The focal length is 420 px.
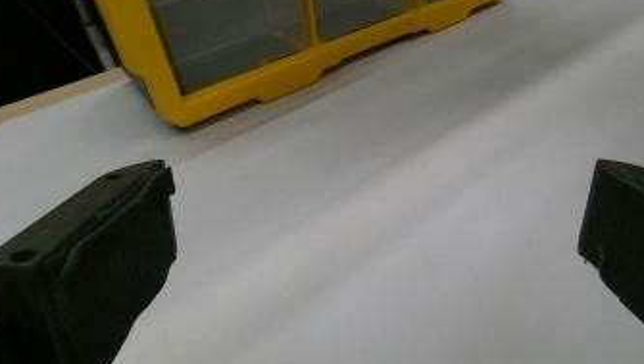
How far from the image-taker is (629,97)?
287 mm

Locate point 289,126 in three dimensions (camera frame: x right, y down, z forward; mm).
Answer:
(-24, -41, 311)

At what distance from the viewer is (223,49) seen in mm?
311

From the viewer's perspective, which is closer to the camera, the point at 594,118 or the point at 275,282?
the point at 275,282

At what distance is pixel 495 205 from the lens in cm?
22.4

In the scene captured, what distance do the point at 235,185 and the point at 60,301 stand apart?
0.662 feet

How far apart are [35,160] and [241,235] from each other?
0.19 metres

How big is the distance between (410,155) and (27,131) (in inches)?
12.12

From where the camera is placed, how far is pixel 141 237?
0.08m

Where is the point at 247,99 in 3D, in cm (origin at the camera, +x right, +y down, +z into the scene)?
(-5.7, -6.4, 32.6)

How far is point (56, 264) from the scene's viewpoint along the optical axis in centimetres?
6.4

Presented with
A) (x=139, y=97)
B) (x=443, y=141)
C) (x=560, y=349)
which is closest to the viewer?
(x=560, y=349)

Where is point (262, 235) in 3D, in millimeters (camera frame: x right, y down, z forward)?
(-32, 29, 229)

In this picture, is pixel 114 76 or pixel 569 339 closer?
pixel 569 339

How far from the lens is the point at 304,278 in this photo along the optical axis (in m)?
0.20

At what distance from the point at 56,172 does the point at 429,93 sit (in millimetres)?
277

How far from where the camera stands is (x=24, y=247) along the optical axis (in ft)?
0.21

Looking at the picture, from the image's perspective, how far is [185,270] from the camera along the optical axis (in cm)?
21.7

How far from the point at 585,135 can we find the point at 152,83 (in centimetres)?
29.0

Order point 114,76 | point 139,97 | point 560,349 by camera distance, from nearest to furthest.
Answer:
point 560,349, point 139,97, point 114,76

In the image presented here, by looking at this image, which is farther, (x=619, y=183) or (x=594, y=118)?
(x=594, y=118)

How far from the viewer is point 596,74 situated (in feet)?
1.04

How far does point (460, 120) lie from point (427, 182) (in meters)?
0.07
